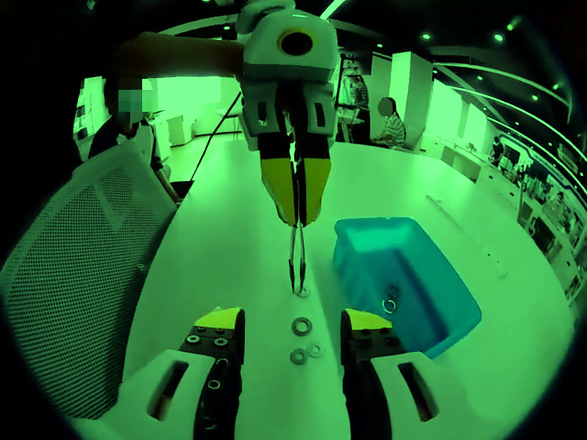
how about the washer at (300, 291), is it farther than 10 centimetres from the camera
Yes.
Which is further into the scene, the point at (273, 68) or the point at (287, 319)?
The point at (287, 319) lies farther out.
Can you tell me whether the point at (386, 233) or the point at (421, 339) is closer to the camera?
It's the point at (421, 339).
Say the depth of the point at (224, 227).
26.9 centimetres from the camera.
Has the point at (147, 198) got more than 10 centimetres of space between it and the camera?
Yes.
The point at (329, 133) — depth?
I'd say 13.8 centimetres.
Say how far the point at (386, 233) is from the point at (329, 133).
Close to 15.5 centimetres.
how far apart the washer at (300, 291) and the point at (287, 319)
Roughly 3.5 centimetres.
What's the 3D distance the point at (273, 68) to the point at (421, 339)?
That's roughly 28.8 centimetres.
